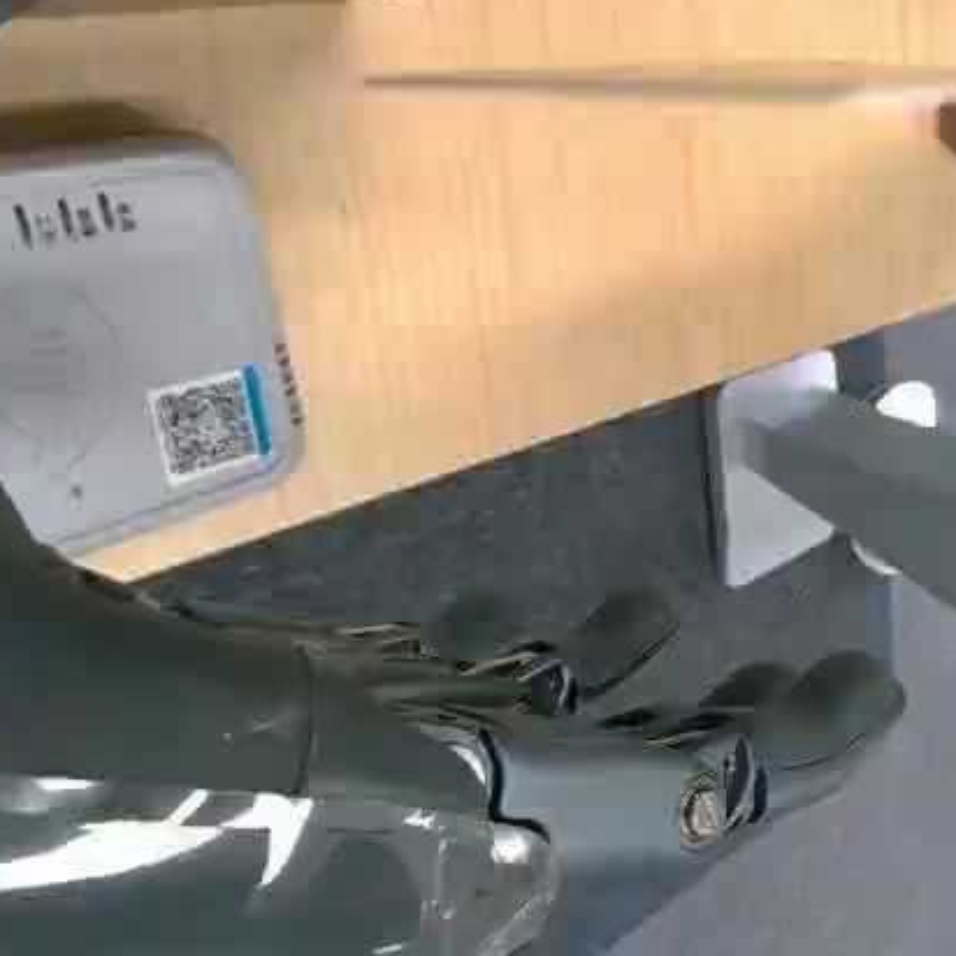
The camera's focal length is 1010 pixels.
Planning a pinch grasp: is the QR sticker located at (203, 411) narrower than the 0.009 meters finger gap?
No
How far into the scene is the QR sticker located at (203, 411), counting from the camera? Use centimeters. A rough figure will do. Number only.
23
